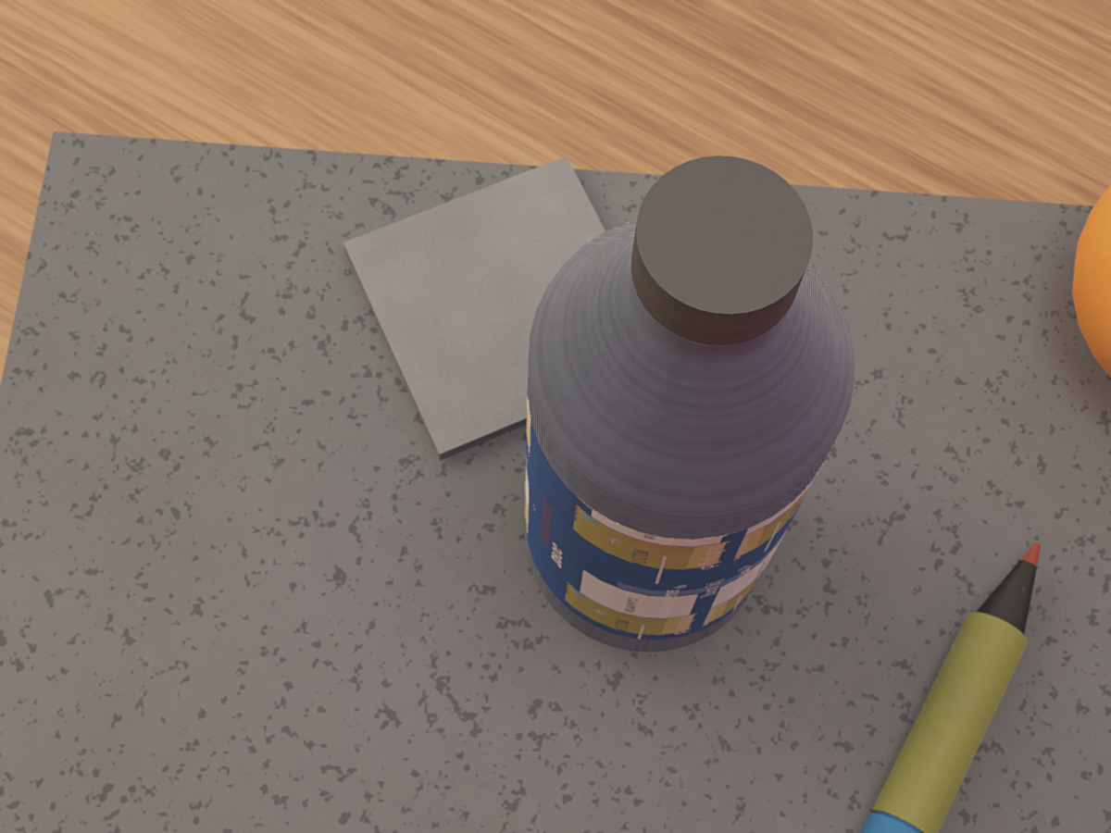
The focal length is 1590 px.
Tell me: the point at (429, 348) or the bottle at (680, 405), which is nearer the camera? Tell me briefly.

The bottle at (680, 405), I think.

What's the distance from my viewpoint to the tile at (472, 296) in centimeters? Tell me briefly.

45.3 centimetres.

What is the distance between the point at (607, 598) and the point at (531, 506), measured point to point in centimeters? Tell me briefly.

roughly 2.8 centimetres

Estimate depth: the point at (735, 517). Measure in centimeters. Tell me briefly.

Close to 31.4 centimetres.

